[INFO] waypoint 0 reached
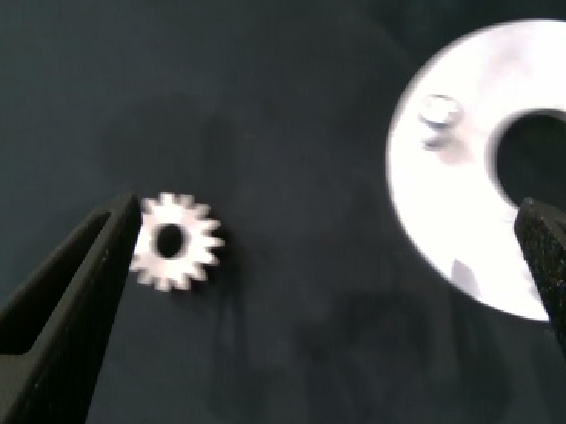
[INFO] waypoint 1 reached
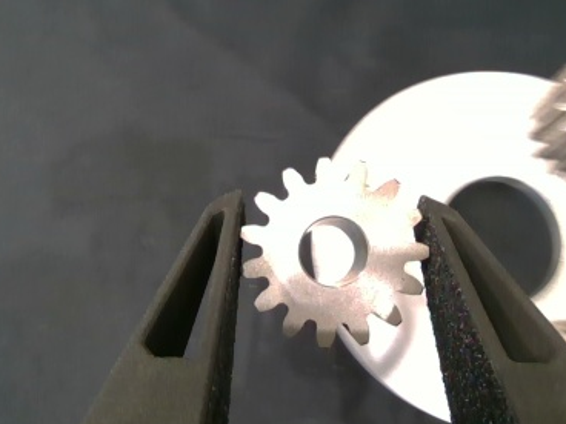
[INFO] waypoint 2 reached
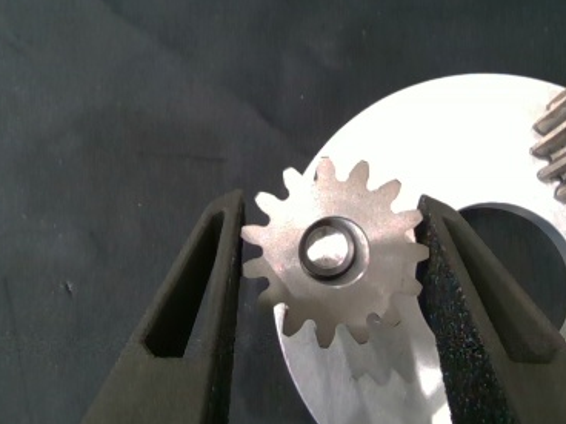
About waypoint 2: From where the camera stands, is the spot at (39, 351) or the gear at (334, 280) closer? The gear at (334, 280) sits closer.
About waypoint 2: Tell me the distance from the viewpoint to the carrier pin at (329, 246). Roughly 11.4 centimeters.
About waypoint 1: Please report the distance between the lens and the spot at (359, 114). Maybe 21.1 centimeters.
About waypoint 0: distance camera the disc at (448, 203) Looks like 22.2 centimeters.
